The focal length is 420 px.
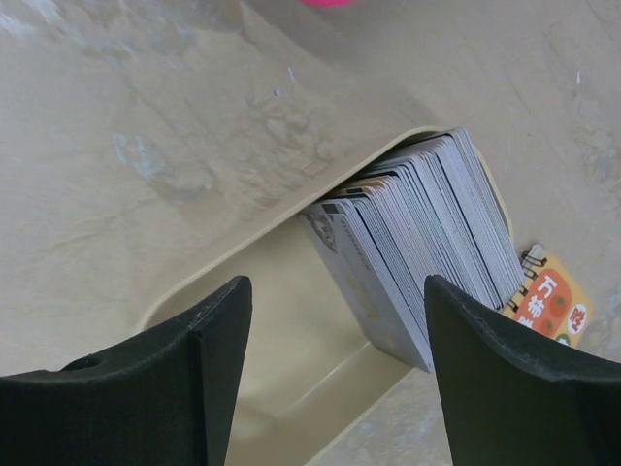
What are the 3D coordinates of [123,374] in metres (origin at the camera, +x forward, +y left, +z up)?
(0.066, 0.029, -0.022)

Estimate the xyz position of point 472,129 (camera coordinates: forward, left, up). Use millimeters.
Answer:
(252, -99, 63)

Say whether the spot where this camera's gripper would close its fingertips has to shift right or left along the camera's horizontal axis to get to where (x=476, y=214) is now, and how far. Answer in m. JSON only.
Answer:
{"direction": "right", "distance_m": 0.065}

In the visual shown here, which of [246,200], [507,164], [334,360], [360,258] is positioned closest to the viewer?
[360,258]

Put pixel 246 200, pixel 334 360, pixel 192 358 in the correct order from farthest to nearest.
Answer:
1. pixel 334 360
2. pixel 246 200
3. pixel 192 358

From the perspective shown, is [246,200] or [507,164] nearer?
[246,200]

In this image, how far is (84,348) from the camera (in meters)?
0.19

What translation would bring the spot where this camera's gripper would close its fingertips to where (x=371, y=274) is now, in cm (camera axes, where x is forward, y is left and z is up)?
(2.7, -1.6, 0.0)

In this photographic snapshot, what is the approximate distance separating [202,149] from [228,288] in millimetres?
98

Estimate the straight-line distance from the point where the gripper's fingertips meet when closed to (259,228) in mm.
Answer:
65

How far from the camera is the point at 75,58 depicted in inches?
7.24

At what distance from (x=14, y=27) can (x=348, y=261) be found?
0.17m

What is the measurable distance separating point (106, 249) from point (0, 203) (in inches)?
1.69

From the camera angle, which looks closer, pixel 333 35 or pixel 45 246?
pixel 45 246

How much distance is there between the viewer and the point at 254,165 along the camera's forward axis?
0.695 feet

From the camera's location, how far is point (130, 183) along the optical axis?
19.5 cm

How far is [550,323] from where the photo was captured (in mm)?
273

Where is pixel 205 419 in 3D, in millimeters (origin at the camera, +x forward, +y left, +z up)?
(100, 25, -44)

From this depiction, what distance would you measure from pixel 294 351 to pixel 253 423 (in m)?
0.04

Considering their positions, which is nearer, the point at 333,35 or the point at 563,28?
the point at 333,35

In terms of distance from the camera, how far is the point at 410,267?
0.578ft

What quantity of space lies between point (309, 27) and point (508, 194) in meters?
0.16

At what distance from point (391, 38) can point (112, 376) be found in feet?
0.73

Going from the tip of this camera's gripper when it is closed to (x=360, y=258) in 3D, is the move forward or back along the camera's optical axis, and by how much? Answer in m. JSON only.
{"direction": "forward", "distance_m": 0.028}

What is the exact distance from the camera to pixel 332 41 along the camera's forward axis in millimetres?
219

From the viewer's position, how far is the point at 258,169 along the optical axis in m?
0.21

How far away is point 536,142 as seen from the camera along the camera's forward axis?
0.27 m
